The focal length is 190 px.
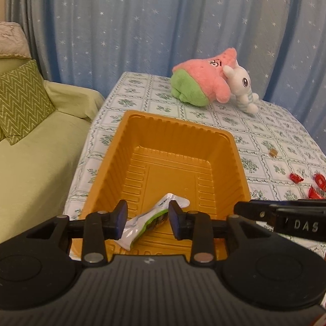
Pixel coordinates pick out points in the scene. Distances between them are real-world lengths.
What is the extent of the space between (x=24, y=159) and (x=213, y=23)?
1.065m

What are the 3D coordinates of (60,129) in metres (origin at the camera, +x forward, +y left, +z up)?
(0.879, 0.544, 0.178)

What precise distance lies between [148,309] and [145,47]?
0.972 meters

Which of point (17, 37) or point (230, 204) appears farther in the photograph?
point (17, 37)

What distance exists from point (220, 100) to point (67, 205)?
0.443 meters

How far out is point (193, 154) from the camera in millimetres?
379

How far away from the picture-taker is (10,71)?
2.186 feet

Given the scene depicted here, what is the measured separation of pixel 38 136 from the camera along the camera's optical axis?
0.809 meters

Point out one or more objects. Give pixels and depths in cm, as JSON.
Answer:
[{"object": "green sofa", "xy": [16, 163], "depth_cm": 66.6}, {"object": "orange plastic tray", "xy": [173, 130], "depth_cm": 35.5}]

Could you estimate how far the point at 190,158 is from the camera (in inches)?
15.02

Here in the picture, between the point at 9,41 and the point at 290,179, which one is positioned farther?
the point at 9,41

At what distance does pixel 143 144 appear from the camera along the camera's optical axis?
1.222ft

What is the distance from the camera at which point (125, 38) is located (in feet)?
2.531

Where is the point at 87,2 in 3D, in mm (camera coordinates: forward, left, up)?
(670, 391, 871)

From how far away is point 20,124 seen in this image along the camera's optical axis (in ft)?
2.468

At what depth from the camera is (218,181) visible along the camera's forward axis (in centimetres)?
33.4

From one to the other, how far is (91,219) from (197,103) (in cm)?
49.8

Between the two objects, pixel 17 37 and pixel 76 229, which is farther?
pixel 17 37
